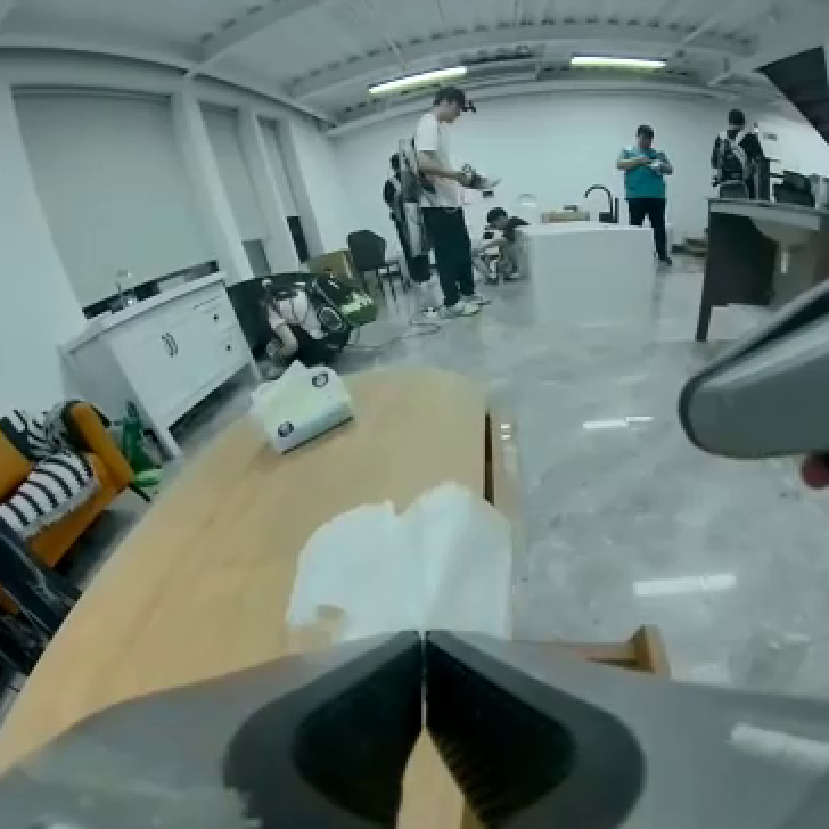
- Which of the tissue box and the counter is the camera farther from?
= counter
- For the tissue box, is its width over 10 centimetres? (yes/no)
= yes
